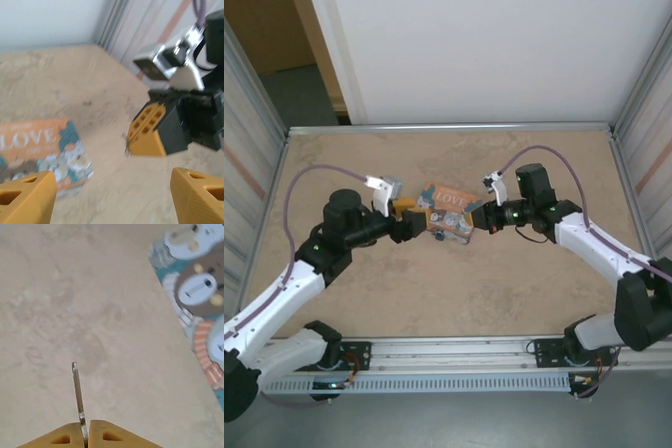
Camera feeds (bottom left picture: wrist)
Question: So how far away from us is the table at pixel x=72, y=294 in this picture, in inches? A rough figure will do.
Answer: 16 inches

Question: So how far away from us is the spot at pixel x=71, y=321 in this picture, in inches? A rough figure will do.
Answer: 15 inches

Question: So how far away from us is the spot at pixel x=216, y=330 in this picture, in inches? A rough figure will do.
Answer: 8 inches

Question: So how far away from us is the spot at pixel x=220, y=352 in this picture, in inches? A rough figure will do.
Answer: 8 inches

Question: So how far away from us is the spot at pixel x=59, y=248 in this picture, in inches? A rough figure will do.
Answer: 18 inches

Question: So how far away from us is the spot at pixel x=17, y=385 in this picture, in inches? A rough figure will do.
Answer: 16 inches

